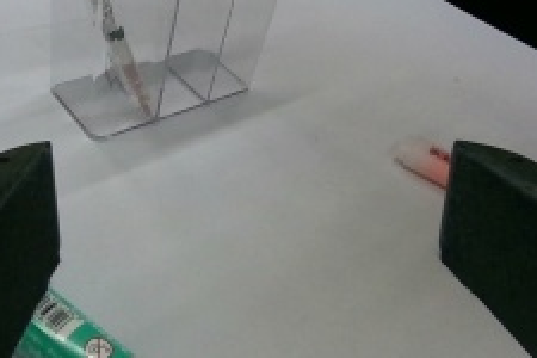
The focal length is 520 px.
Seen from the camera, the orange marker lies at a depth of 32.9 centimeters.
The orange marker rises 1.5 centimeters from the table.
